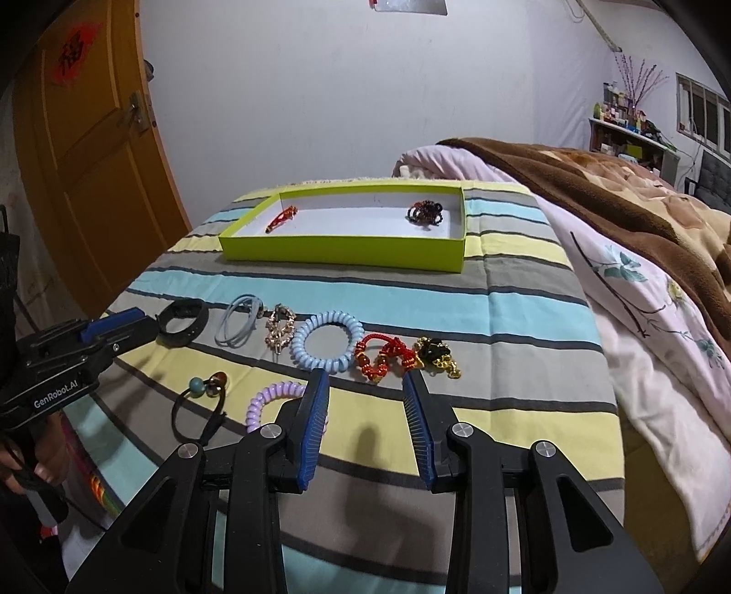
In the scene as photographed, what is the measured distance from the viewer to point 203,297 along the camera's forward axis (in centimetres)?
26.9

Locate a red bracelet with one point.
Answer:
(282, 217)

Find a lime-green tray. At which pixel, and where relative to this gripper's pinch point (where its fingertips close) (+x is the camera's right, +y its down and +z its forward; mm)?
[342,251], offset (-21, -89, 130)

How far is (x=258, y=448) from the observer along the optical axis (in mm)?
69

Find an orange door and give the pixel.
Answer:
(92, 160)

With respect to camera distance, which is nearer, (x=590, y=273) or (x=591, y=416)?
(x=591, y=416)

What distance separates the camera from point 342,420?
154mm

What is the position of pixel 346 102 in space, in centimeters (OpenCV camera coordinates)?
(-8.2, -94.9, 105.5)

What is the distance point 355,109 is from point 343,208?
105.8cm

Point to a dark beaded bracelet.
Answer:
[426, 212]

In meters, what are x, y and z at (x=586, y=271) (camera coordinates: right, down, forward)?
(0.334, -0.053, 0.322)

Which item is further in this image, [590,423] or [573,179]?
[573,179]

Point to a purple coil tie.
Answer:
[274, 402]

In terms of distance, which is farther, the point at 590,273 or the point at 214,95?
the point at 214,95

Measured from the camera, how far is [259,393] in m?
0.165

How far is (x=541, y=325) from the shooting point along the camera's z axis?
0.179 m

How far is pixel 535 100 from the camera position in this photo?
114.4cm

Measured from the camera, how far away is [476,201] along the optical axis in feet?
1.149

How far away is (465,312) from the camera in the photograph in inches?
8.03

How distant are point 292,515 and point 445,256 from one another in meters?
0.220

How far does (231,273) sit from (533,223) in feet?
1.206

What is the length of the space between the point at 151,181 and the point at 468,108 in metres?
1.555
